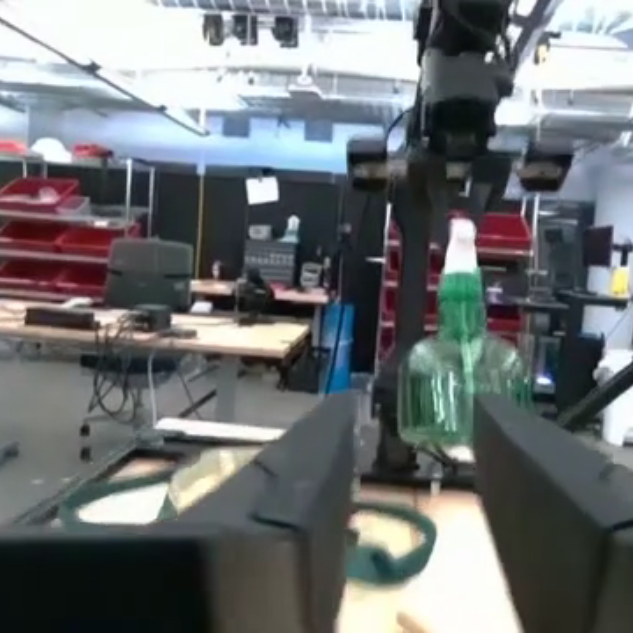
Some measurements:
Q: Is the bottle at (463, 363) less than 0.6 m from the gripper's fingertips?
A) No
B) Yes
A: B
